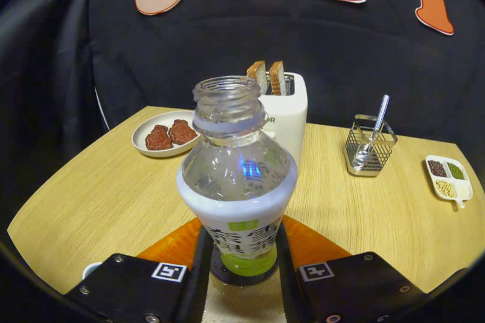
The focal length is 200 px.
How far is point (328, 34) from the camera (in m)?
0.362
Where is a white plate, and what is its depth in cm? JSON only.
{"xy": [163, 119], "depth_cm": 49.6}
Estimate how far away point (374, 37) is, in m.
0.322
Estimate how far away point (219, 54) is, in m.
0.486
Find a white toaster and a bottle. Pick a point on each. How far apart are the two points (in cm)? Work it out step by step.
White toaster: at (284, 106), depth ≈ 24.9 cm
Bottle: at (236, 175), depth ≈ 7.9 cm
Gap across the image ≈ 8.2 cm
Depth gap = 24.9 − 7.9 = 17.0 cm
Distance = √(gap across the image² + depth gap²) = √(8.2² + 17.0²) = 18.9 cm
